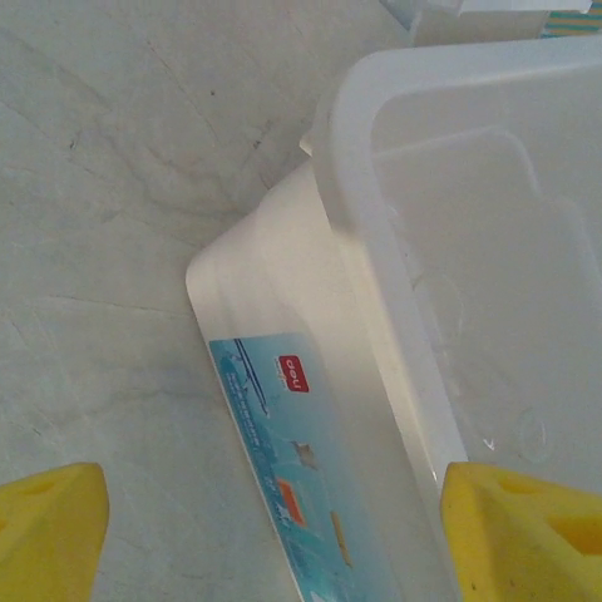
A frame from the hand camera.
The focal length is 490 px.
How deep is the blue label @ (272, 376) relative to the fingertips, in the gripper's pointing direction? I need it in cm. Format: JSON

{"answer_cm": 11.1}

